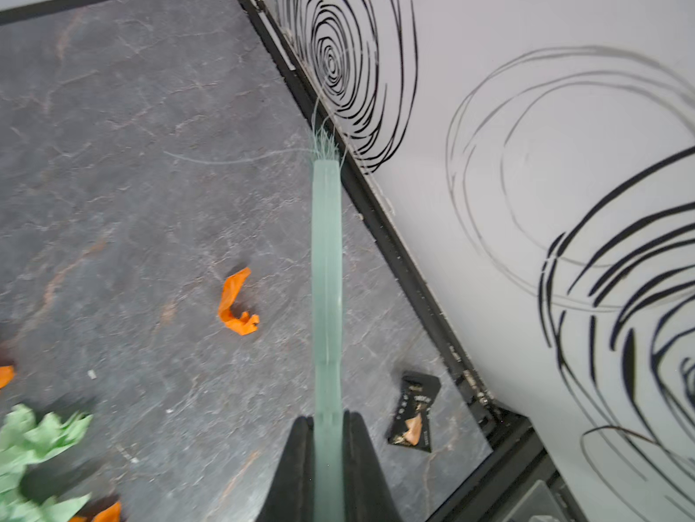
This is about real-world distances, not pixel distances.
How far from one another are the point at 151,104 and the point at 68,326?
0.251m

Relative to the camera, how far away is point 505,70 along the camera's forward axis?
0.232 metres

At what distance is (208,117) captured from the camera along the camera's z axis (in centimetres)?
35.9

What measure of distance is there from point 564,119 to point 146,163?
1.312ft

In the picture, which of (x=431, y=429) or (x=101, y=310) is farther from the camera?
(x=431, y=429)

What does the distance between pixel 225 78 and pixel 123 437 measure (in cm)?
40.3

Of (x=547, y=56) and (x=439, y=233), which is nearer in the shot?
(x=547, y=56)

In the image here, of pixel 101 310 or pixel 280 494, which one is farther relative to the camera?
pixel 101 310

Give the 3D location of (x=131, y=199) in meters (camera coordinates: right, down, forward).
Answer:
(-0.244, -0.065, 0.315)

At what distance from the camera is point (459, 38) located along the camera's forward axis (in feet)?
0.819

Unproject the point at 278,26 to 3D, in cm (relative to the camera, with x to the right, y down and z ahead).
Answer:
(-11.4, -35.5, 47.1)

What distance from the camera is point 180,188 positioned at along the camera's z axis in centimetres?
33.3

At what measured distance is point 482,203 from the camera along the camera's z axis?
30.5cm

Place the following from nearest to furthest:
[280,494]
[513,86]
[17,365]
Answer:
[280,494]
[513,86]
[17,365]

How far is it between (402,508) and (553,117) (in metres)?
0.383

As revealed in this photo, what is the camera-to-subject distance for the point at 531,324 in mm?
325

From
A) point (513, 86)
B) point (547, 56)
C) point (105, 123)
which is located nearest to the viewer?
point (547, 56)

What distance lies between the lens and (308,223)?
14.55 inches

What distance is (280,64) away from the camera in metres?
0.413

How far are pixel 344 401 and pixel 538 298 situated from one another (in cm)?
22.6

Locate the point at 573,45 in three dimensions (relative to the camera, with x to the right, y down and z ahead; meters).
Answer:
(0.140, -0.125, 0.195)

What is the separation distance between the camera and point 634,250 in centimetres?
21.9

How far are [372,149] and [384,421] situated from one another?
0.328m
